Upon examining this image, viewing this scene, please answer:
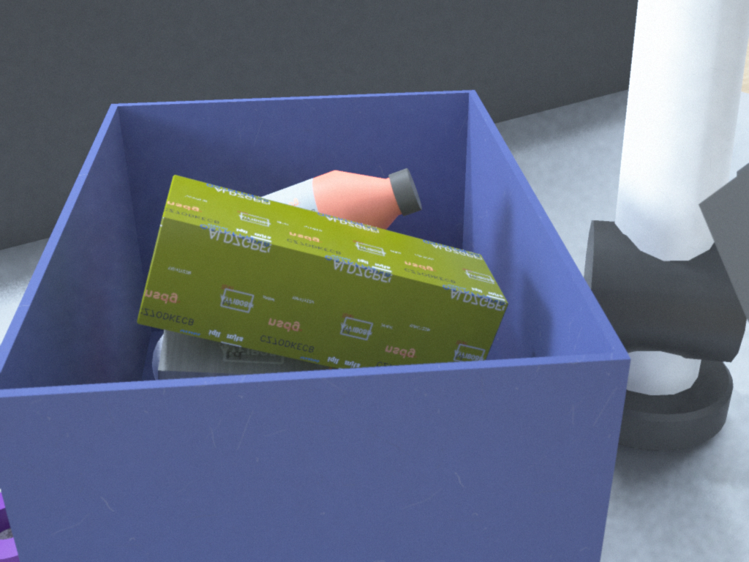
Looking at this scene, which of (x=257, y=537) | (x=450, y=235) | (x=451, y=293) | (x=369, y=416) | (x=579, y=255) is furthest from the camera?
(x=579, y=255)

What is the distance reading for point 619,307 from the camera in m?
0.681

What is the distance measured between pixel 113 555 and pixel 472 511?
0.183 metres

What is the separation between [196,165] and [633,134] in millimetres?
356

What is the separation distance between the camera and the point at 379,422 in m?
0.447

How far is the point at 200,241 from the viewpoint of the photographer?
50.8 centimetres

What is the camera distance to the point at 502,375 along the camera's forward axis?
1.443 ft

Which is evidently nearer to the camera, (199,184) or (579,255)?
(199,184)

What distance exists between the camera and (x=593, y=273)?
2.238 ft

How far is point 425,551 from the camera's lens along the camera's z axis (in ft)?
1.613

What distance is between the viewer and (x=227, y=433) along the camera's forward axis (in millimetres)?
442

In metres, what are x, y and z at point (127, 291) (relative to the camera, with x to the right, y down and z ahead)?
(-0.200, 0.009, 0.762)

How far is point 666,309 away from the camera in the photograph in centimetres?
67.5

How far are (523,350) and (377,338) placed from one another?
13.5 cm

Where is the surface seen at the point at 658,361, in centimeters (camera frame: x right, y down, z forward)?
(21.4, 6.1, 70.9)

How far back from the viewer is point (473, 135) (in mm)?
773

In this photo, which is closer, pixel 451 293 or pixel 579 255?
pixel 451 293

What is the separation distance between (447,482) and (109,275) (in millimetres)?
339

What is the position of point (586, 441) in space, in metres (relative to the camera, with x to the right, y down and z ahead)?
(0.105, 0.079, 0.465)

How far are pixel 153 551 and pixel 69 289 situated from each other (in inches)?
7.14

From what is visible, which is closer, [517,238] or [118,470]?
[118,470]

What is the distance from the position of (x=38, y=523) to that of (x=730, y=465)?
1.630ft

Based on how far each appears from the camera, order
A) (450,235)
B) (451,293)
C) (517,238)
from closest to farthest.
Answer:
(451,293) < (517,238) < (450,235)
